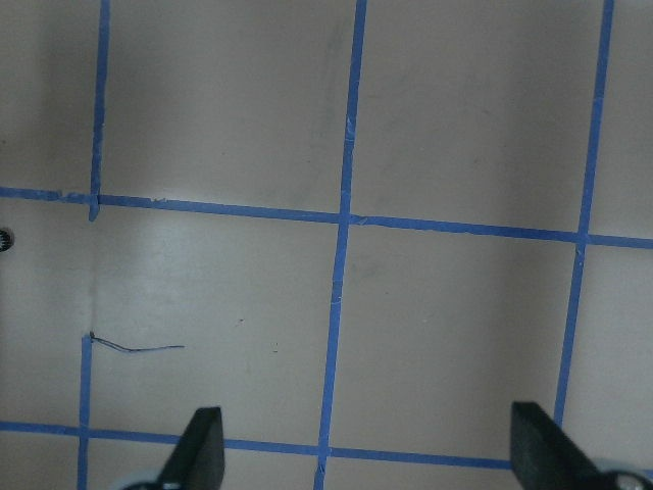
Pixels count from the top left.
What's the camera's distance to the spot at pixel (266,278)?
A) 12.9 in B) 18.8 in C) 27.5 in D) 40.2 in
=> B)
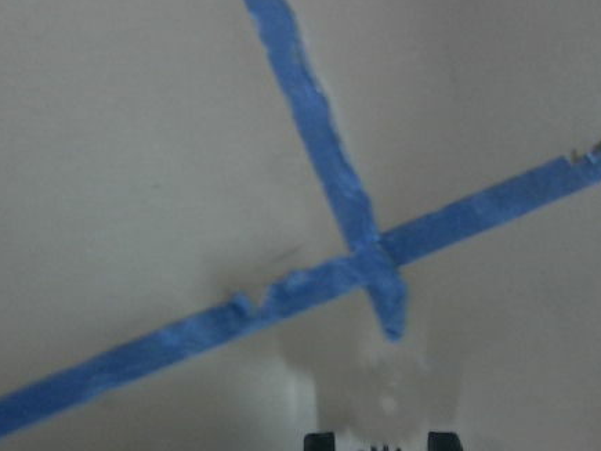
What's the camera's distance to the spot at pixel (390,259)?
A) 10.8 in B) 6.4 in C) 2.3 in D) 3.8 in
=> B)
